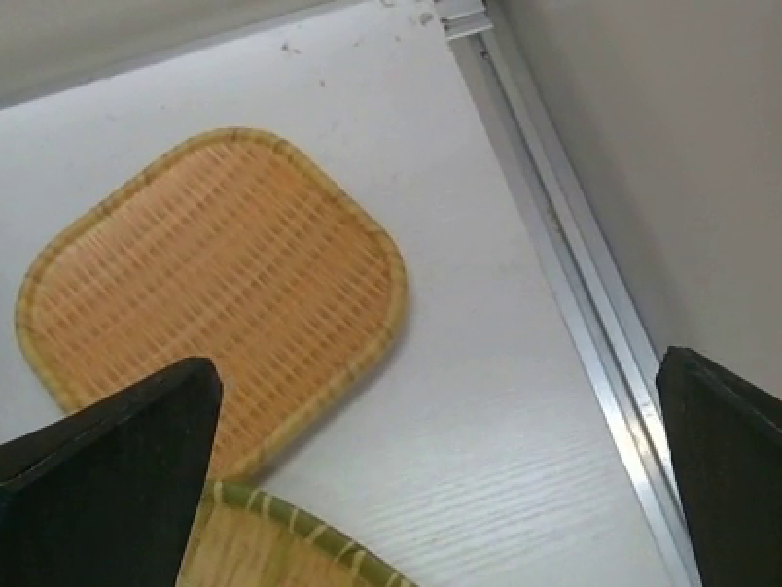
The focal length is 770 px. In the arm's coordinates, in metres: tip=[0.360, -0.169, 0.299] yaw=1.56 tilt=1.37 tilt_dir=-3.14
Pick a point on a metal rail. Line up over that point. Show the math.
Metal rail: pixel (578, 284)
Spot straight below the gripper: (495, 565)
Error right in the picture: about 0.055 m
Error up in the picture: about 0.164 m
Picture right, in the arm's axes = (cos(yaw), sin(yaw)) = (cos(1.56), sin(1.56)) = (0.011, 1.000)
Picture up, in the arm's axes = (-sin(yaw), cos(yaw)) = (-1.000, 0.011)
Move = error right * picture right + error up * picture up = 0.055 * (0.011, 1.000) + 0.164 * (-1.000, 0.011) = (-0.163, 0.057) m
Goal = tip + move = (0.360, -0.169) + (-0.163, 0.057) = (0.197, -0.112) m
Distance to move = sqrt((-0.163)^2 + 0.057^2) = 0.173 m
Lined up before moving (within 0.02 m)? 0.173 >= 0.02, so no
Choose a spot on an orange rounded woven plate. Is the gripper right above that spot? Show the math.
Orange rounded woven plate: pixel (218, 284)
Spot straight below the gripper: (495, 565)
Error right in the picture: about -0.161 m
Error up in the picture: about 0.158 m
Picture right, in the arm's axes = (cos(yaw), sin(yaw)) = (cos(1.56), sin(1.56)) = (0.011, 1.000)
Picture up, in the arm's axes = (-sin(yaw), cos(yaw)) = (-1.000, 0.011)
Move = error right * picture right + error up * picture up = -0.161 * (0.011, 1.000) + 0.158 * (-1.000, 0.011) = (-0.160, -0.159) m
Goal = tip + move = (0.360, -0.169) + (-0.160, -0.159) = (0.200, -0.328) m
Distance to move = sqrt((-0.160)^2 + (-0.159)^2) = 0.226 m
Lined up (within 0.02 m)? 0.226 >= 0.02, so no
